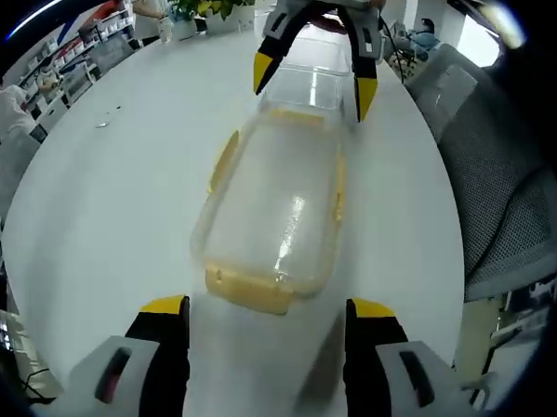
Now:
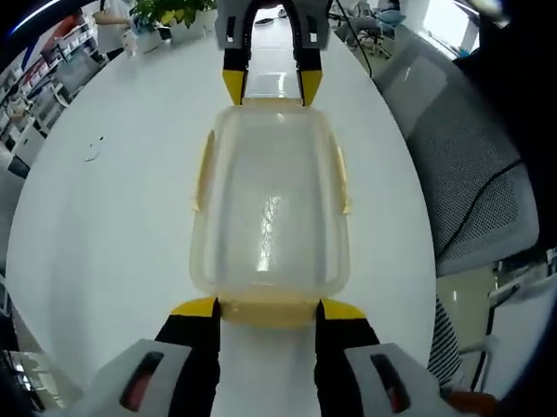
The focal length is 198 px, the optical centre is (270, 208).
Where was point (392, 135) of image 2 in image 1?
[424, 138]
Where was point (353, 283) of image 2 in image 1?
[372, 293]
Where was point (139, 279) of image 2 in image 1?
[118, 246]
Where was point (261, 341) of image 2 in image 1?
[240, 349]
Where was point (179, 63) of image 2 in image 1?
[211, 52]
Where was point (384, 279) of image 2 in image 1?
[408, 293]
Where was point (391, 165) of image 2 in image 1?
[423, 167]
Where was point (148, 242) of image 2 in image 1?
[137, 208]
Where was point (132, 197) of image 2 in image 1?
[135, 162]
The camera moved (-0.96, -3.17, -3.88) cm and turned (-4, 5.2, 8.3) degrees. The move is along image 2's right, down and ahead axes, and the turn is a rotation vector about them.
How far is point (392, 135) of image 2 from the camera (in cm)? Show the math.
In image 1: (424, 138)
Lens distortion: too large to triangulate
Estimated depth ≈ 26.9 cm
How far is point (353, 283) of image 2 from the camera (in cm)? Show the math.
In image 1: (372, 293)
Lens distortion: too large to triangulate
Estimated depth ≈ 18.4 cm
